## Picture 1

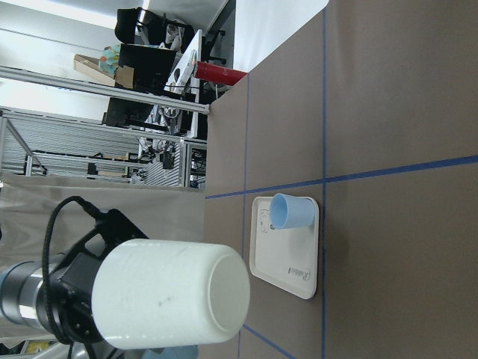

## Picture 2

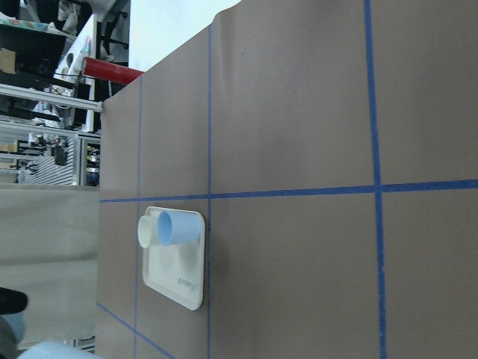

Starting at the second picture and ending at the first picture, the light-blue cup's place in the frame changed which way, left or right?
right

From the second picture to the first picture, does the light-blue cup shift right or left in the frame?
right

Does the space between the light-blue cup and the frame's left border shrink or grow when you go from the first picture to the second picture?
shrink

